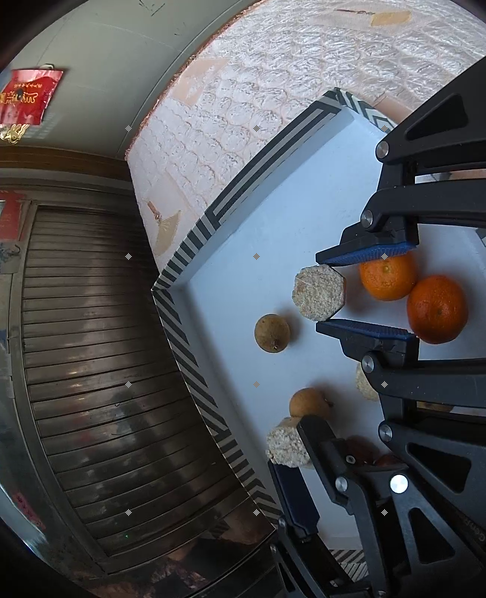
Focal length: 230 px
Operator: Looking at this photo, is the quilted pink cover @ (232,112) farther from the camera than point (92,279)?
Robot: No.
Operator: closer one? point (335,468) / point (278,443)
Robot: point (335,468)
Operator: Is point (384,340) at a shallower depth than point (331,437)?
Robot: Yes.
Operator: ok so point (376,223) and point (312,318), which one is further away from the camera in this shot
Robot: point (312,318)
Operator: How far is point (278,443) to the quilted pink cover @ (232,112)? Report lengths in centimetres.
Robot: 29.2
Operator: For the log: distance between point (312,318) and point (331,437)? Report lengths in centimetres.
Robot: 6.5
